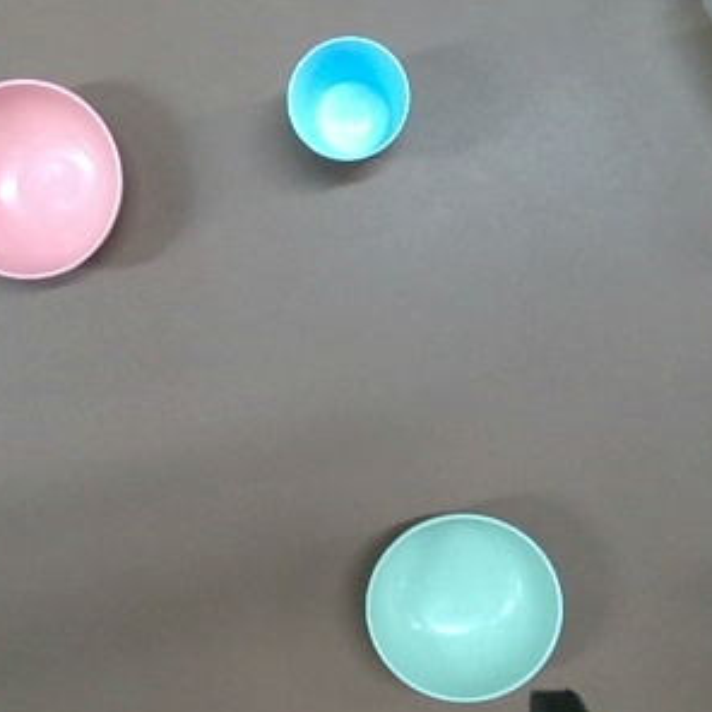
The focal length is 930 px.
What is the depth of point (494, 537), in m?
0.676
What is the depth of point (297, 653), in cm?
71.1
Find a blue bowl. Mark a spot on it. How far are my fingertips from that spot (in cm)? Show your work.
Where the fingertips would meet: at (259, 705), depth ≈ 16.4 cm
Blue bowl: at (349, 92), depth ≈ 64.6 cm
Ahead = object depth - fingertip depth = 64.6 - 16.4 = 48.2 cm
Right of the fingertips ≈ 3.1 cm
Down from the fingertips ≈ -25.0 cm
Straight-line distance = √(ahead² + right² + down²) = √(48.2² + 3.1² + (-25.0)²) = 54.4 cm
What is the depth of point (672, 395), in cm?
67.0
